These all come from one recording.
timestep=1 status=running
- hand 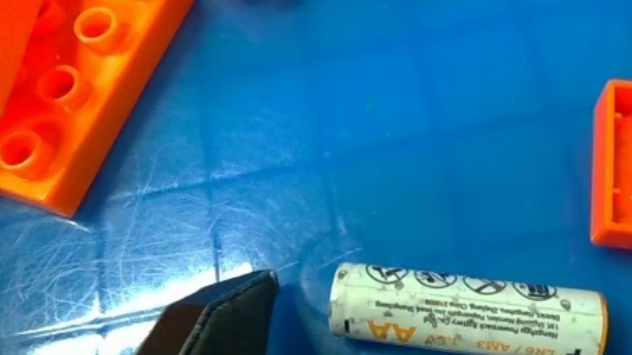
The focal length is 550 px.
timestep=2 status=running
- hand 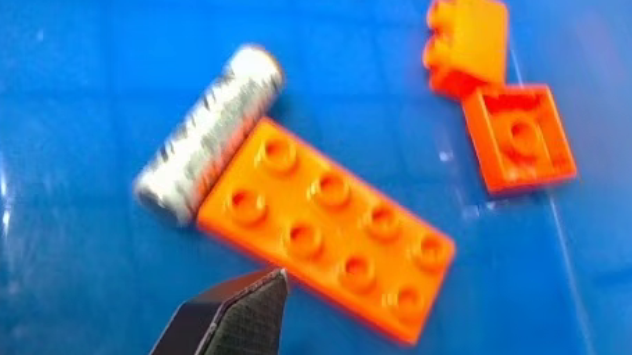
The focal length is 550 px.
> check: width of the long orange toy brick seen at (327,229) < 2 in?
Yes
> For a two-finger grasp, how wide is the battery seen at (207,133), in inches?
0.6 in
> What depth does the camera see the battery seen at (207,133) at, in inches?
5.0 in
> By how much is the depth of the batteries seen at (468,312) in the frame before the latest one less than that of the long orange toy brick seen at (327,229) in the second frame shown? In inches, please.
1.6 in
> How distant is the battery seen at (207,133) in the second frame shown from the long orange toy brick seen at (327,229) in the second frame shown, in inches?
1.4 in
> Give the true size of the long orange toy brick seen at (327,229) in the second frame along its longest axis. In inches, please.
2.5 in
